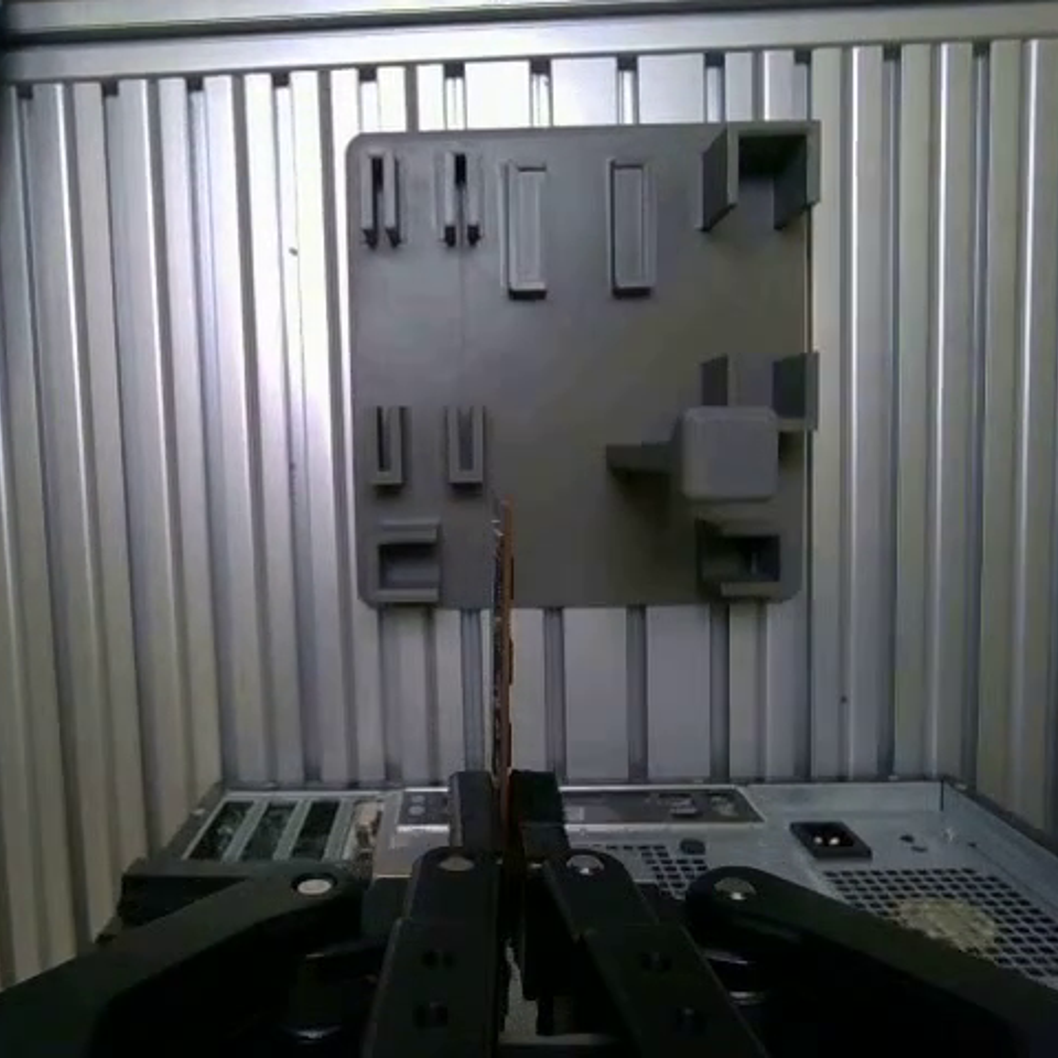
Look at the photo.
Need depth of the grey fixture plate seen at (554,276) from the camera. The grey fixture plate seen at (554,276) sits about 39.2 centimetres away.
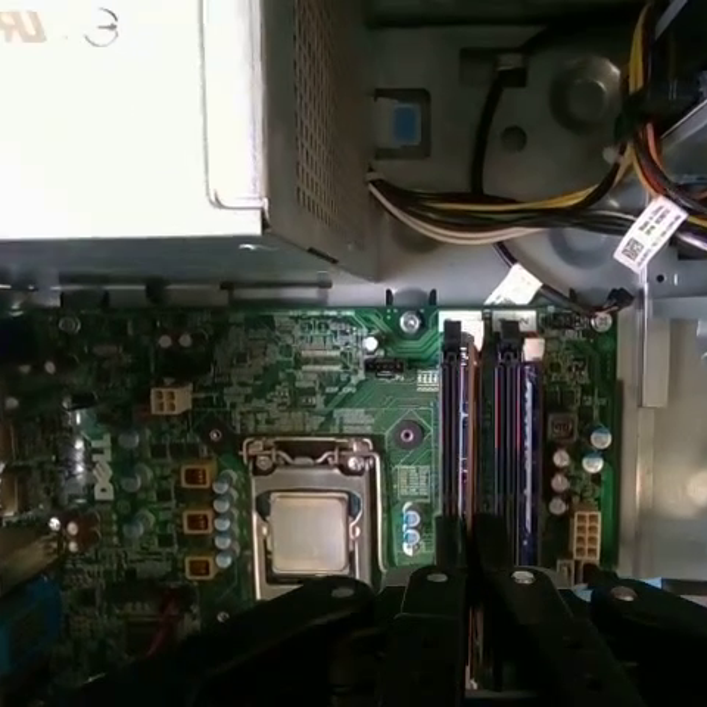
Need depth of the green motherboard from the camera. The green motherboard sits about 22.6 centimetres away.
